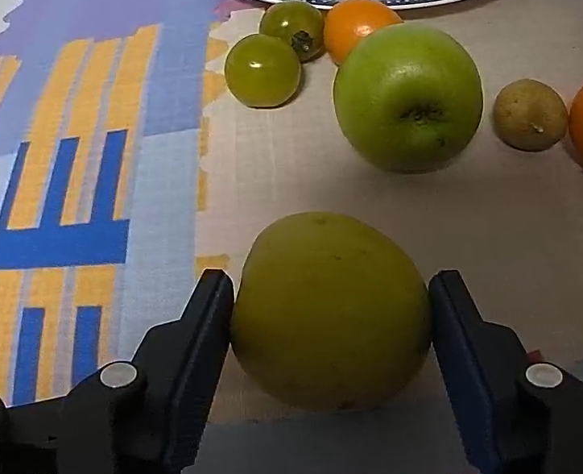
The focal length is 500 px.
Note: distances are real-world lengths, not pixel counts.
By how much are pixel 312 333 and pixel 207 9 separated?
0.663 ft

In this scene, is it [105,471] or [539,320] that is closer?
[105,471]

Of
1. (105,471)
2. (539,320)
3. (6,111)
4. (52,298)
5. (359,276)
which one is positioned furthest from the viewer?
(6,111)

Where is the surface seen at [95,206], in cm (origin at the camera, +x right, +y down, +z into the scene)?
(-7.4, -0.9, 17.7)

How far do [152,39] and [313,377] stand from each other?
196 millimetres

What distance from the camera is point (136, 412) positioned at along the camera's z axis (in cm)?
7.6

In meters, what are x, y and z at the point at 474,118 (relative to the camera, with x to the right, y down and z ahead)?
(0.058, -0.037, 0.146)

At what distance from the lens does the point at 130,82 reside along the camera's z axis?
0.21 metres

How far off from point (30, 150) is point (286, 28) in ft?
0.41

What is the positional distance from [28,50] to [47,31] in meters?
0.02

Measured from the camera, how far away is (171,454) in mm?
69

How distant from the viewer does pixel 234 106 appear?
7.69 inches

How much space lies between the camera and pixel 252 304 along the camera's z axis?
101mm

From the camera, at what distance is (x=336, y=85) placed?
151 millimetres

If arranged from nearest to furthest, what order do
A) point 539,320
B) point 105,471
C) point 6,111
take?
point 105,471, point 539,320, point 6,111

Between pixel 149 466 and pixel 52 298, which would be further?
pixel 52 298

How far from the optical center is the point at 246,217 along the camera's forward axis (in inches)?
6.61

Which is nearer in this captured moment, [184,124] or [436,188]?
[436,188]

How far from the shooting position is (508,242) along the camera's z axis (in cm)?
15.1

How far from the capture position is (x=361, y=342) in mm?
95

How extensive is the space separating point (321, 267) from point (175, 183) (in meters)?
0.10

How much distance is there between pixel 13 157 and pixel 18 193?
0.076ft

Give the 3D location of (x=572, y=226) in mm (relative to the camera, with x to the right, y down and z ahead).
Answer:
(96, -1, 150)
